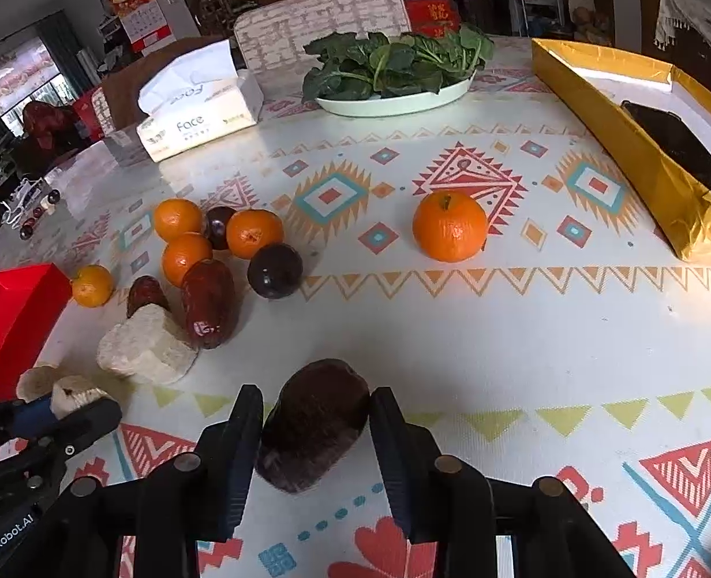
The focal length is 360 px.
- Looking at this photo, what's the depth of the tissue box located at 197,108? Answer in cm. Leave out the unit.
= 31.9
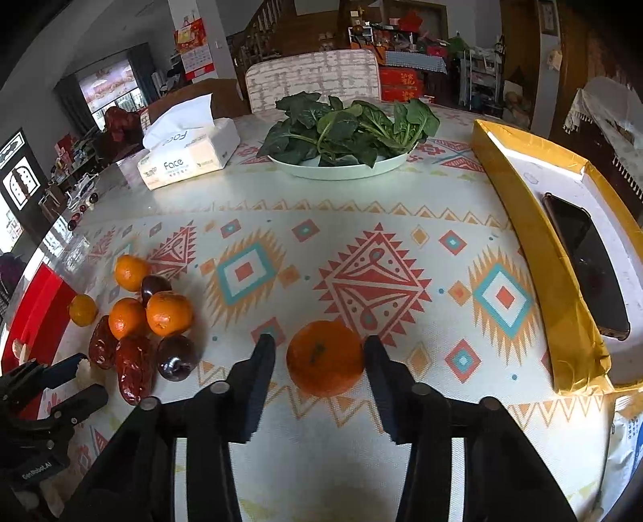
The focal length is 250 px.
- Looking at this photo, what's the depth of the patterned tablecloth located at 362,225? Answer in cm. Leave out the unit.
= 18.3
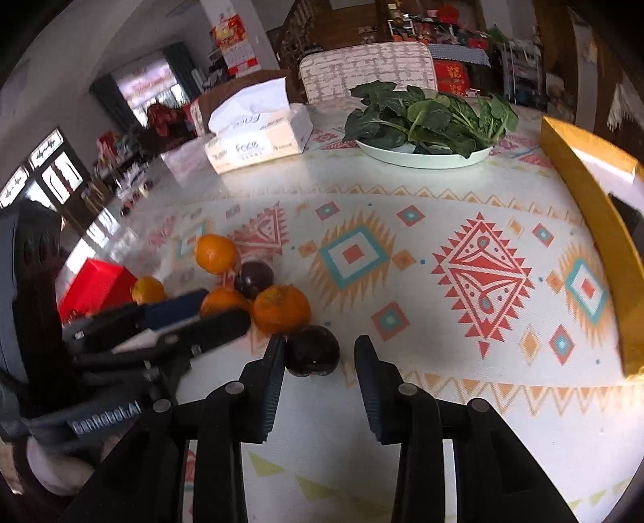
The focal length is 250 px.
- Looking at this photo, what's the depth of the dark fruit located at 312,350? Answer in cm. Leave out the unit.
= 11.0
